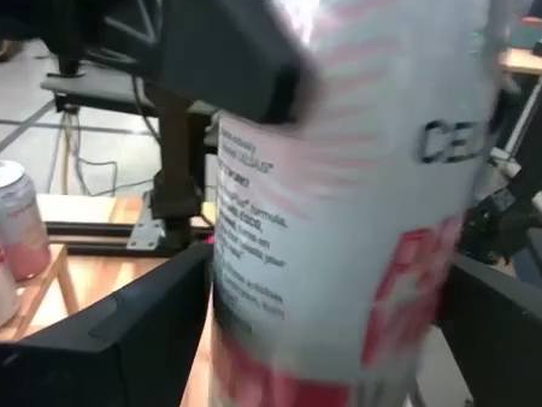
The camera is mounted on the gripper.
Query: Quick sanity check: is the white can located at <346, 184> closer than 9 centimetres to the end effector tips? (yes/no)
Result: Yes.
